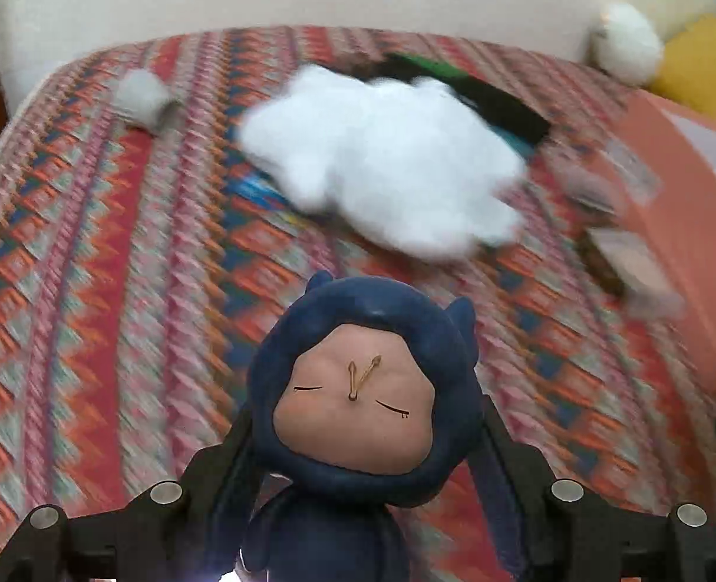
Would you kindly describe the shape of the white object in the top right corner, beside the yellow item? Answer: It has a rounded, egg-like shape.
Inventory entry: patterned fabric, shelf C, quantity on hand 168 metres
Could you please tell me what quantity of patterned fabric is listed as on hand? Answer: The listed quantity on hand is 168 metres.
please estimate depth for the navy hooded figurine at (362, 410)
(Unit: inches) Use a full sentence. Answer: The navy hooded figurine at (362, 410) has a depth from the camera of 3 inches.
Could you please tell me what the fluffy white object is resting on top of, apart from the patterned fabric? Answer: The fluffy white object is resting on some dark and colourful items, including a black one with a bit of green.
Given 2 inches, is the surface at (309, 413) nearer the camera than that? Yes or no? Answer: No
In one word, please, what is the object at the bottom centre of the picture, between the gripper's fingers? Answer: Figurine
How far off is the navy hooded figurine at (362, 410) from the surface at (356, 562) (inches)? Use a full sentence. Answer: The 3D distance between the surface at (356, 562) and the navy hooded figurine at (362, 410) comes to 2 inches.
